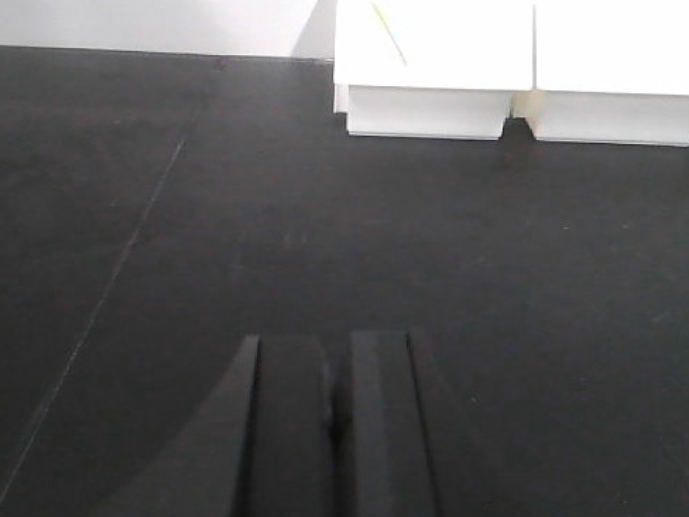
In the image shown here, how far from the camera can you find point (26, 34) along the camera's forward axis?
2.460ft

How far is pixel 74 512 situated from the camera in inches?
11.02

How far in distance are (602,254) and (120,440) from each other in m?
0.30

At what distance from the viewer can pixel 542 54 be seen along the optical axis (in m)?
0.54

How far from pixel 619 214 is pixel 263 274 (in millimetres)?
253

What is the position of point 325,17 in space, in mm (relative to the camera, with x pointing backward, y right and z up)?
(-732, -20, 258)

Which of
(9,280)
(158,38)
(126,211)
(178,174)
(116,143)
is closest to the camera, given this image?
(9,280)

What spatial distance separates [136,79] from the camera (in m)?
0.68

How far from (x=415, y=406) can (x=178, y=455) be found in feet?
0.10

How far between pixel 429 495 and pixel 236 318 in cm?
30.9

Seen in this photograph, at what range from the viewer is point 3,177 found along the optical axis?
50.3cm

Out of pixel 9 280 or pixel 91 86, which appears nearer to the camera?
pixel 9 280

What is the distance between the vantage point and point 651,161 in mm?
562

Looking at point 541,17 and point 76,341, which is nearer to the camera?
point 76,341

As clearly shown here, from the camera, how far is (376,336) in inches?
4.28

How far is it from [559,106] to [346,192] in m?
0.20

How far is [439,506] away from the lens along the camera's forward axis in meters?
0.08

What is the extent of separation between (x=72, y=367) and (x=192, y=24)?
0.50 m

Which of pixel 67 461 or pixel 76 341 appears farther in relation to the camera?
pixel 76 341

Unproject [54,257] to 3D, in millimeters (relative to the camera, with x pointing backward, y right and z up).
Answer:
(-421, -176, 0)

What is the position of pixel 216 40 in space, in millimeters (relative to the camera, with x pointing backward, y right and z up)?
(-750, -140, 239)

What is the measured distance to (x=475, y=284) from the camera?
41.5 cm

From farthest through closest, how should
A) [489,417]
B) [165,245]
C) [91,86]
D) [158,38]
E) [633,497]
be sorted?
[158,38] → [91,86] → [165,245] → [489,417] → [633,497]
